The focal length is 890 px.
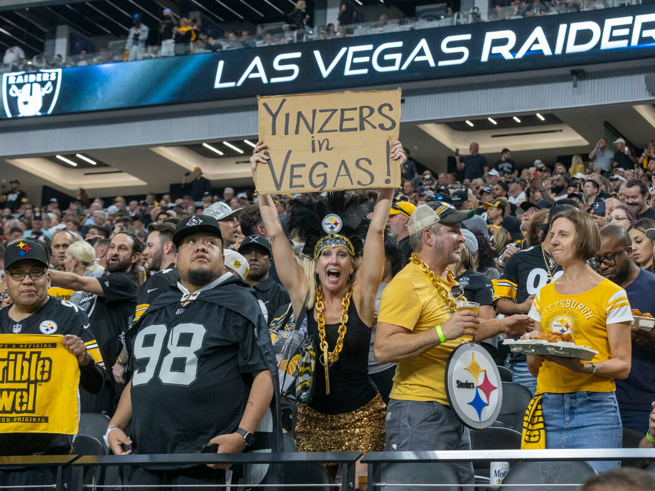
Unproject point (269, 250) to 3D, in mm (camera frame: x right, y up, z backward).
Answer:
(-418, -35, -6413)

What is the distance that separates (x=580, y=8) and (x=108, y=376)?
15.2 meters

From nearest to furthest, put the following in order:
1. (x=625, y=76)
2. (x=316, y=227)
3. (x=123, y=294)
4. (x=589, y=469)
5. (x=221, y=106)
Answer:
(x=589, y=469)
(x=316, y=227)
(x=123, y=294)
(x=625, y=76)
(x=221, y=106)

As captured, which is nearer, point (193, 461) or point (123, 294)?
point (193, 461)

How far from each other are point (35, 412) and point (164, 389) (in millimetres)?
967

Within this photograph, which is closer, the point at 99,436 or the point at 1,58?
the point at 99,436

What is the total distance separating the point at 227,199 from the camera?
17.4m

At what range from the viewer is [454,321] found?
366cm

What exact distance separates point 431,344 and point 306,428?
837 millimetres

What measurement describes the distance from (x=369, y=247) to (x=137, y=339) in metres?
1.14

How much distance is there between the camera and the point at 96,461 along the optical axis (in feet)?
10.3

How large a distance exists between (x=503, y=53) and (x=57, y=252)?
1319 centimetres

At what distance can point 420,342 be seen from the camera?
368 cm

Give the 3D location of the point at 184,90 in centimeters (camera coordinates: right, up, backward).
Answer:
(-351, 382, -2191)

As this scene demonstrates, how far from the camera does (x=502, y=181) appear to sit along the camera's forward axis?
1481 centimetres

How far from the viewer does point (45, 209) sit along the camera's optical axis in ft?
75.5

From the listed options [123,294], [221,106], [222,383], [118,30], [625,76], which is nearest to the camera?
[222,383]

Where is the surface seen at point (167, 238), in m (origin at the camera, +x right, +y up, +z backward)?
(-1.17, 0.05, -6.51)

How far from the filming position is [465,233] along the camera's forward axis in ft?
19.5

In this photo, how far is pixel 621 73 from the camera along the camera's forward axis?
18.5m

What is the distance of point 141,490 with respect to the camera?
3.55 meters

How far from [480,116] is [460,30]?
6.46 feet

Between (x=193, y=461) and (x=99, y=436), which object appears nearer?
(x=193, y=461)
